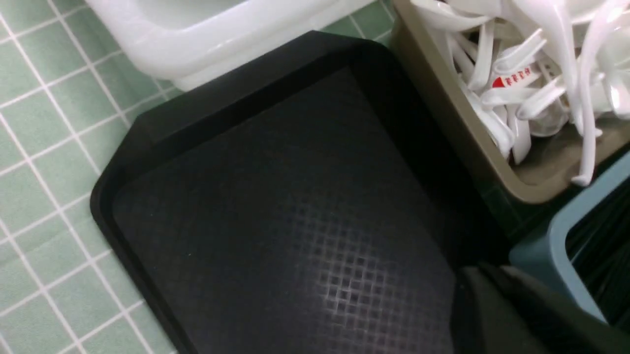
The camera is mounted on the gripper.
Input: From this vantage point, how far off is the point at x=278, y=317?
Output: 15.1 in
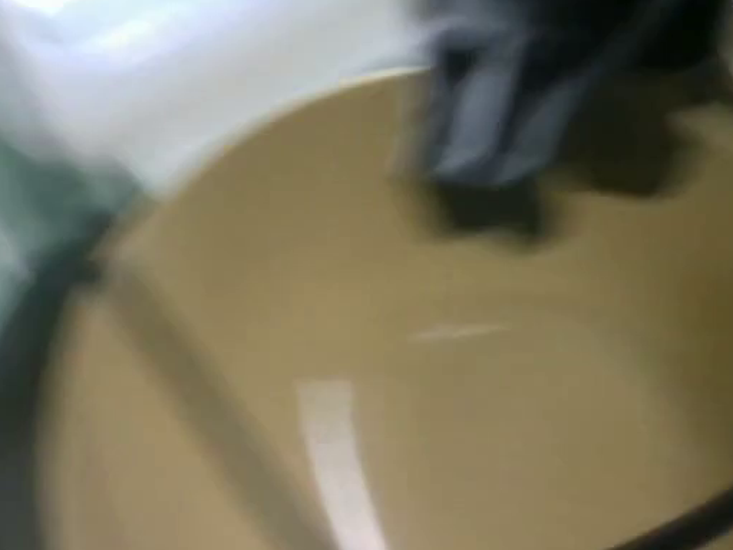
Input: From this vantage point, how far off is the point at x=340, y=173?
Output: 15.1 in
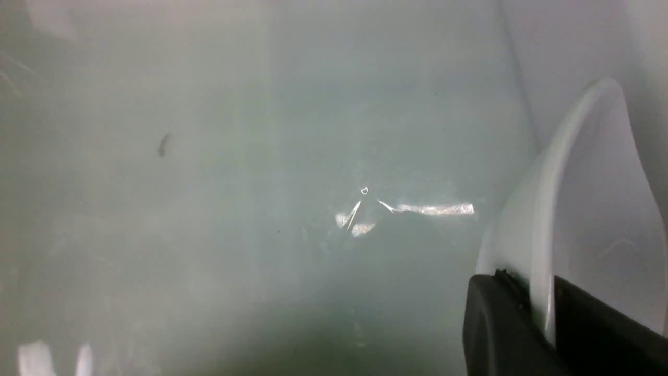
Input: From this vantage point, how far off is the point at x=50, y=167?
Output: 10.3 in
